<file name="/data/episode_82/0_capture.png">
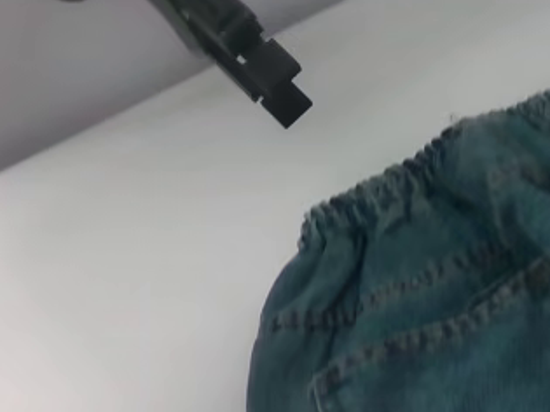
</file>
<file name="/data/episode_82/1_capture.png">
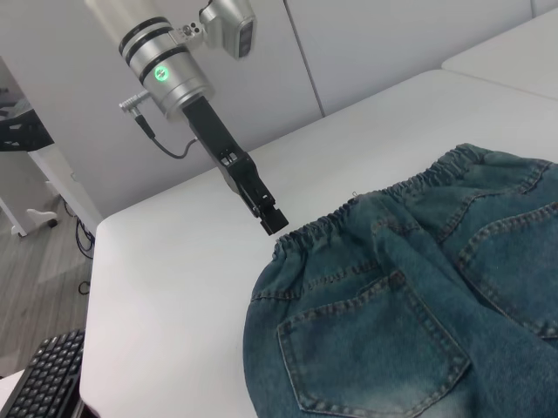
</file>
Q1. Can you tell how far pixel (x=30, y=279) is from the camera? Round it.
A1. Roughly 2.24 m from the viewpoint.

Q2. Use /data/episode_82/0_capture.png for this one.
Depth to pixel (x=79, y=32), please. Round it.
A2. It's about 0.85 m away.

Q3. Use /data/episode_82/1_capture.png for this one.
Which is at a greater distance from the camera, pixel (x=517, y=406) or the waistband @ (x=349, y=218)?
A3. The waistband @ (x=349, y=218) lies farther out.

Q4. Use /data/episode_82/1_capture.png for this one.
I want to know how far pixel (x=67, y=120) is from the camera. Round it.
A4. The camera is 0.78 m from pixel (x=67, y=120).

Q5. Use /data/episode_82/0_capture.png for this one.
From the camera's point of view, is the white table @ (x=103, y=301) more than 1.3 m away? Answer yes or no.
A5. no

